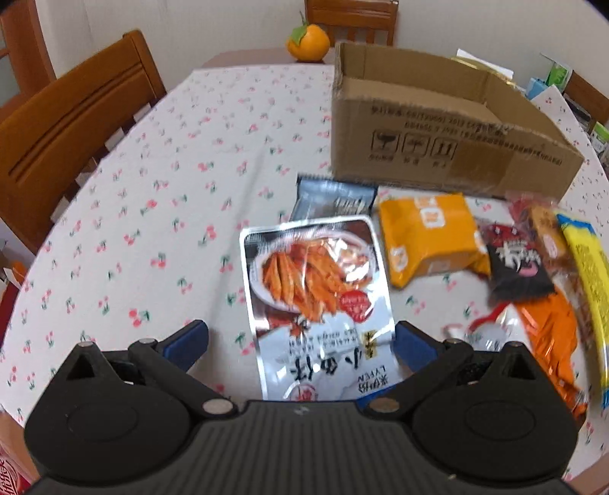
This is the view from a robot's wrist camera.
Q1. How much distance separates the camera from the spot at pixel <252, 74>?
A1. around 15.8 in

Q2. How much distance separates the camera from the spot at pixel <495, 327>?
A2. around 5.3 in

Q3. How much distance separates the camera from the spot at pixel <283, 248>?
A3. around 6.1 in

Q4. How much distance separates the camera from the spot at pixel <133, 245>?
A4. around 7.7 in

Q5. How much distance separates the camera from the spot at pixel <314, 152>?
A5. around 10.1 in

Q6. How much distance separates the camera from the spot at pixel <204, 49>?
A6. around 40.2 in

